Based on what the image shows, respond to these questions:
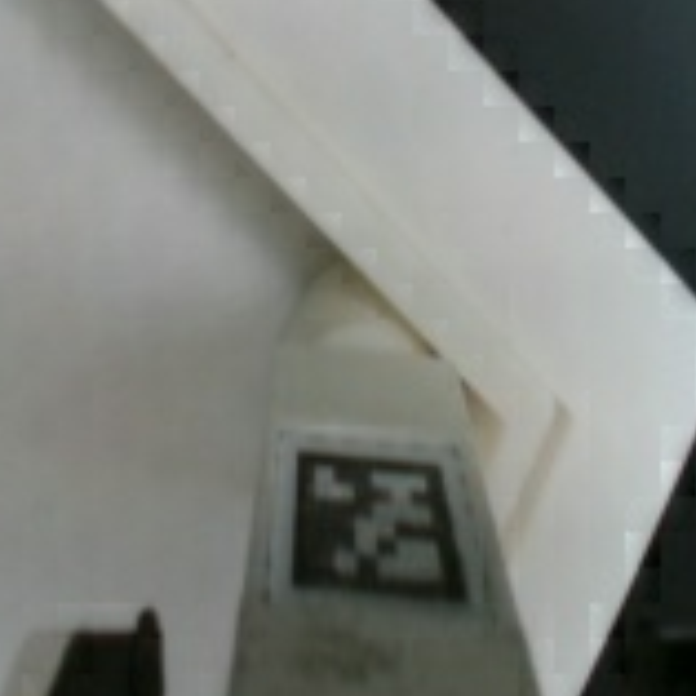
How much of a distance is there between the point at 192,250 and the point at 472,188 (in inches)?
2.38

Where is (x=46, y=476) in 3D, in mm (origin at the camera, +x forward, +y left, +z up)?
(154, 66, -16)

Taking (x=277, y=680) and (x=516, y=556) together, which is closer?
(x=277, y=680)

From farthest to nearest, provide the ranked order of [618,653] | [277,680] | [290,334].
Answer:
[618,653]
[290,334]
[277,680]

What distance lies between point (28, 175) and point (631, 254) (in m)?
0.12

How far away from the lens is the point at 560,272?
4.64 inches

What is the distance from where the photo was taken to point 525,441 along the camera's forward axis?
124mm

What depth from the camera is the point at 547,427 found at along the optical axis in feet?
0.40

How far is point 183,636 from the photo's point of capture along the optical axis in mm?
162

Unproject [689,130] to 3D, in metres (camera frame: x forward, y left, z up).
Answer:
(0.142, -0.069, 0.025)

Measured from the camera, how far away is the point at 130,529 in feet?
0.51

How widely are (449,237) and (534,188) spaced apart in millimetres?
14

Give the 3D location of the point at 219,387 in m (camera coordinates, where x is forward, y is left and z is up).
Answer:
(0.150, 0.028, -0.005)

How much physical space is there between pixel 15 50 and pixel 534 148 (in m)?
0.10

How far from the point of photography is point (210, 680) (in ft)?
0.54

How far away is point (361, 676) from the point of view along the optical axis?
74mm

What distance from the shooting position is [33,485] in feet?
0.51

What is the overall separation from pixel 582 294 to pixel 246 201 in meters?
0.07

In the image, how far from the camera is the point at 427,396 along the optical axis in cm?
11.3

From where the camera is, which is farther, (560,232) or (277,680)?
(560,232)

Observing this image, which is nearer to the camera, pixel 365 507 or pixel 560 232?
pixel 365 507

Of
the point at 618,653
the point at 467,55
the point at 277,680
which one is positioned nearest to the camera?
the point at 277,680

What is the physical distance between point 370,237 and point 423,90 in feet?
0.05
